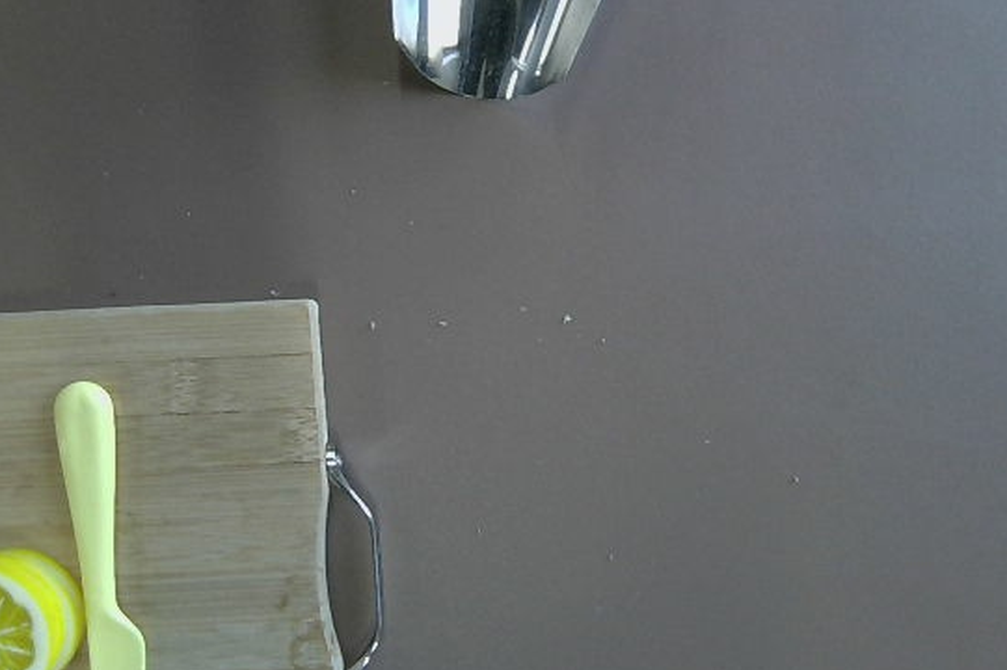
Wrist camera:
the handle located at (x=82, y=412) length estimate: 93 mm
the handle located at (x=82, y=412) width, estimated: 18 mm
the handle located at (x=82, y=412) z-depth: 337 mm
